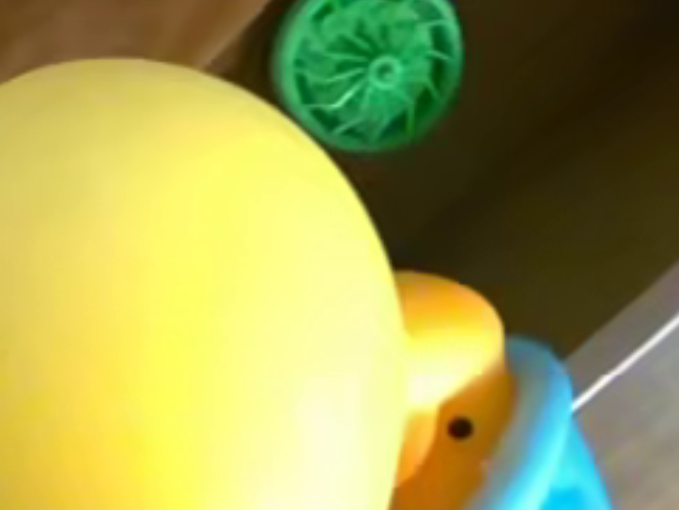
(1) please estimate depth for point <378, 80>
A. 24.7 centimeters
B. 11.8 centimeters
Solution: A
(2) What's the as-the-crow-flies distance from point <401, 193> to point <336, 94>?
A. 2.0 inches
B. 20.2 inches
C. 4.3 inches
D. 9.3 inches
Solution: A
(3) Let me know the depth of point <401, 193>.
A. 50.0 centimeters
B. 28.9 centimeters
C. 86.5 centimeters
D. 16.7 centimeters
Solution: B
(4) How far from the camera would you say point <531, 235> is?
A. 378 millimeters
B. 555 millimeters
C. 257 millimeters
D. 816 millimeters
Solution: C
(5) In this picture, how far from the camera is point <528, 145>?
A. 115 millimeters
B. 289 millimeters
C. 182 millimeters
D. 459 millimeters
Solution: B
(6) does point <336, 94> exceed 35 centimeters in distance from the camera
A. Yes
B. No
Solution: B
